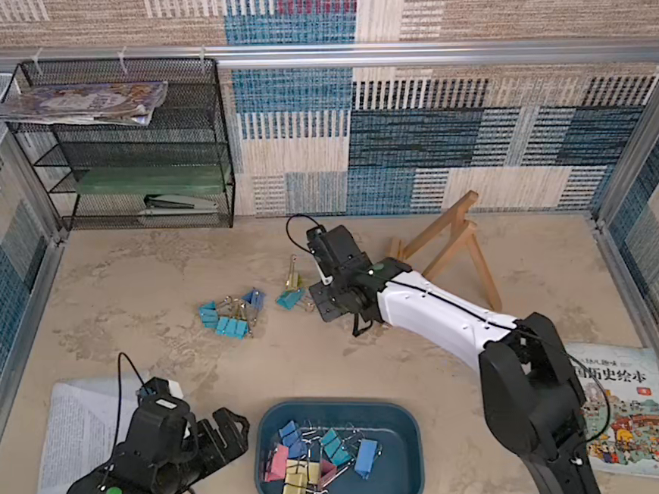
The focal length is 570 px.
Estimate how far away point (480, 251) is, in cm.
97.5
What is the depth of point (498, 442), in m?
0.631
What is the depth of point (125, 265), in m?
1.162
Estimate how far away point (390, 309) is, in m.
0.725
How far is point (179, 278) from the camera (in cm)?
112.8
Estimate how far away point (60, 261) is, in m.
1.169
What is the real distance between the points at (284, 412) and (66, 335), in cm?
44.3
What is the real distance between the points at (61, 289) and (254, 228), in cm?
40.0
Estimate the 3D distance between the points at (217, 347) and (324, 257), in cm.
32.2
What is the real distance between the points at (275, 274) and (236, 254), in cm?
9.8
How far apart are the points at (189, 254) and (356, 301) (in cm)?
52.2
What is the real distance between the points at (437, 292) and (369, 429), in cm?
33.7
